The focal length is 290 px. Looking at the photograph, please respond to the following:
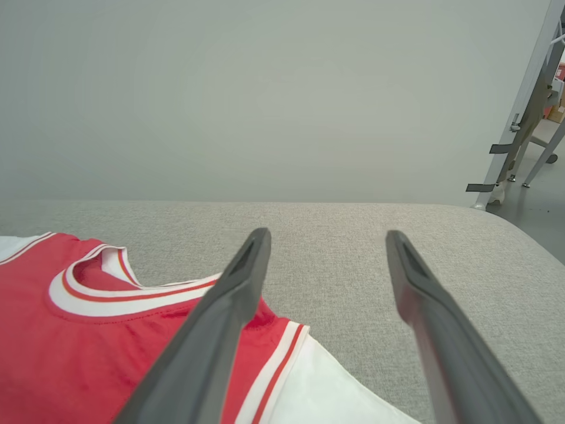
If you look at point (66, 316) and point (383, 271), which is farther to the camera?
point (383, 271)

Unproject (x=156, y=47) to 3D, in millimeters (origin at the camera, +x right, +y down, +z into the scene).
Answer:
(-210, -276, 503)

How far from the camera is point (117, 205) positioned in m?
0.39

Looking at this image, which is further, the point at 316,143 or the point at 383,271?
the point at 316,143

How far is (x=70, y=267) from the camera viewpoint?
0.862 ft

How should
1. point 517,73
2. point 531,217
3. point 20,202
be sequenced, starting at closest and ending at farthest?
1. point 20,202
2. point 517,73
3. point 531,217

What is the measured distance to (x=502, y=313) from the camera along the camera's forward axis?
0.22 metres

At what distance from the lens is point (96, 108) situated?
56.8cm

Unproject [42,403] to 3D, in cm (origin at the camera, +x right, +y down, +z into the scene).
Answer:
(-13.5, 10.8, 17.2)

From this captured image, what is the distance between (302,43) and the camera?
0.48m

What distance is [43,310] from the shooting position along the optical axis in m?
0.23

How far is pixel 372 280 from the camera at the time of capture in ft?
0.84

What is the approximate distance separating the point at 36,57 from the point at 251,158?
0.40m

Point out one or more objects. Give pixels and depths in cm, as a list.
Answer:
- garment [30,329]: 21.3 cm
- pale panel [236,100]: 54.1 cm

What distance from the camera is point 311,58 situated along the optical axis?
493mm

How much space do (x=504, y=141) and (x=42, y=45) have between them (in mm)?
873

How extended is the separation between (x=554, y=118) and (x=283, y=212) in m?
3.15

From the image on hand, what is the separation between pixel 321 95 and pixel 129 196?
0.46m
